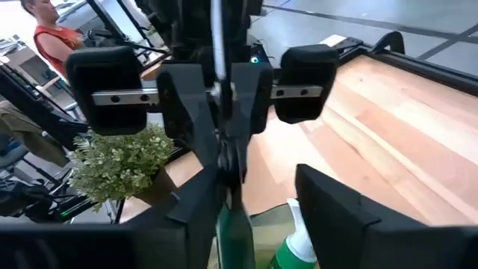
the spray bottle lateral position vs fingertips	right: 3 centimeters
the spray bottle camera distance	19 centimeters
